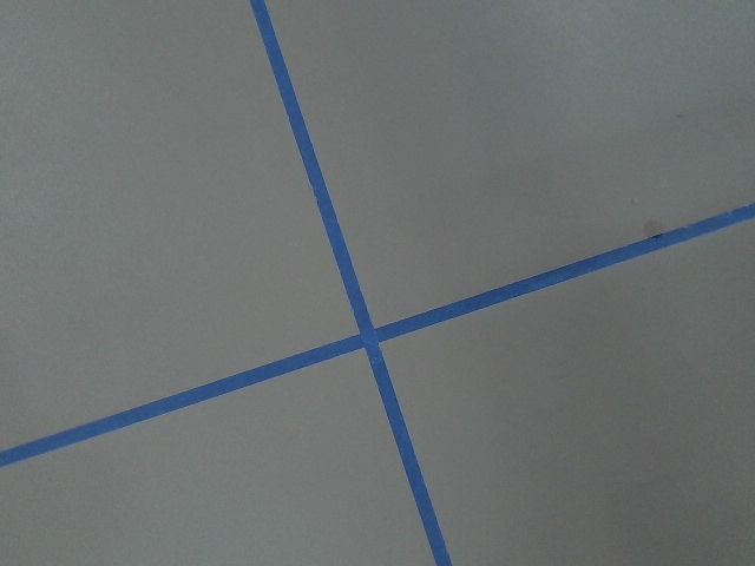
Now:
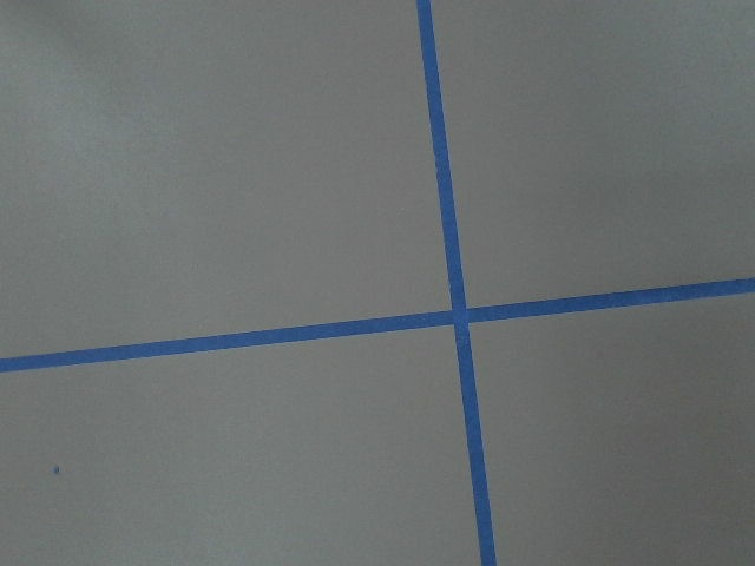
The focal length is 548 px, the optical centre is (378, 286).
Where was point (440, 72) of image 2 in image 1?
[300, 101]
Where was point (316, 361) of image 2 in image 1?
[234, 414]
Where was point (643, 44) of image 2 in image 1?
[488, 41]
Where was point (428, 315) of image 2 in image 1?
[338, 343]
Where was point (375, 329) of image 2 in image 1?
[288, 369]
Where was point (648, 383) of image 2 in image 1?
[558, 364]
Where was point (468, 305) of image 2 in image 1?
[375, 326]
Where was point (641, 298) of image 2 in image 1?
[535, 285]
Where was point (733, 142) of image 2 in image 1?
[588, 120]
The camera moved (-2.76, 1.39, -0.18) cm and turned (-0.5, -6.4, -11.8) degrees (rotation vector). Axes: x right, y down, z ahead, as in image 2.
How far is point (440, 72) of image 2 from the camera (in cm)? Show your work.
Same point in image 1: (300, 101)
Lens distortion: small
Without the rotation = (300, 101) rotated by (0.5, 6.4, 11.8) degrees = (401, 91)
Parallax in x = 401 − 440 = -39 px
Pixels from centre = 401 − 378 = 23 px
Depth = (focal length × move right − pixels from centre × move ahead) ÷ parallax = (548 × (-2.76) − 23 × (-0.18)) ÷ (-39) = (-1512.48 − (-4.14)) ÷ (-39) = -1508.34 ÷ (-39) = 38.7 cm
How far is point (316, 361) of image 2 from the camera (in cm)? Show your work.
Same point in image 1: (234, 414)
Lens distortion: small
Without the rotation = (234, 414) rotated by (0.5, 6.4, 11.8) degrees = (276, 381)
Parallax in x = 276 − 316 = -40 px
Pixels from centre = 276 − 378 = -102 px
Depth = (focal length × move right − pixels from centre × move ahead) ÷ parallax = (548 × (-2.76) − (-102) × (-0.18)) ÷ (-40) = (-1512.48 − 18.36) ÷ (-40) = -1530.84 ÷ (-40) = 38.3 cm
